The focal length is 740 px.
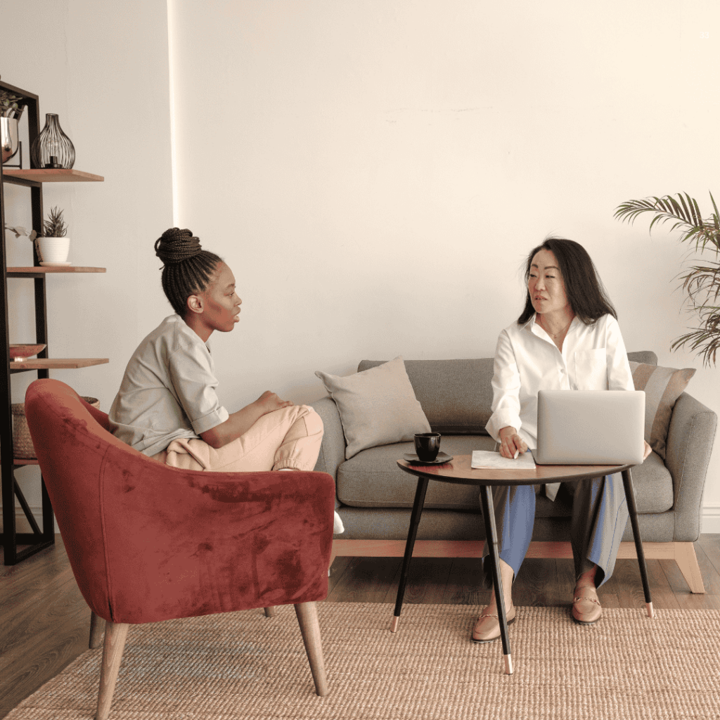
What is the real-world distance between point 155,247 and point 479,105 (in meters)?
1.83

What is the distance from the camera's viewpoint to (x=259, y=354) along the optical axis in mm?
3529

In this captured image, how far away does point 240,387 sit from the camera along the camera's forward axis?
11.6 feet

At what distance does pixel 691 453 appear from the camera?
2453mm

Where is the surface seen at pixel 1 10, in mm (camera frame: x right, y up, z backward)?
(-1679, 1633, -3477)

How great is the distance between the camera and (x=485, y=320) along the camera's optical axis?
340 cm

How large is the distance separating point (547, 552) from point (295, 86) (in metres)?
2.30

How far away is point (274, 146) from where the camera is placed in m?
3.45

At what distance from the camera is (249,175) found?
11.4 ft

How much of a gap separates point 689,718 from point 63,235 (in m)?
2.92

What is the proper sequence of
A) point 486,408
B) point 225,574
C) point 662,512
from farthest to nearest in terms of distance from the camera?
point 486,408
point 662,512
point 225,574

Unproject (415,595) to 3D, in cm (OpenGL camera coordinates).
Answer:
(19, -81, -254)

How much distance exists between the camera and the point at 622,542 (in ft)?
8.29

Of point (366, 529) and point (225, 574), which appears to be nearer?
point (225, 574)

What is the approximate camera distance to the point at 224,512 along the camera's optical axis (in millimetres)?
1717

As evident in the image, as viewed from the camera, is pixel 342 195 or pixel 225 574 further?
pixel 342 195

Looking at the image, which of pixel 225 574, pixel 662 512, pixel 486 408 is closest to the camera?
pixel 225 574

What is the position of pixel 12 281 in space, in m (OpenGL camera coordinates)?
(-1.66, 0.37, -3.54)

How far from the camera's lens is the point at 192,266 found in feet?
6.66

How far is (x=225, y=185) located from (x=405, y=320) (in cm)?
106

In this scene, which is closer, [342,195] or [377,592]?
[377,592]

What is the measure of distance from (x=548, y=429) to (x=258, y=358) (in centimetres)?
187

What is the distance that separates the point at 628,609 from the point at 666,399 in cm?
77
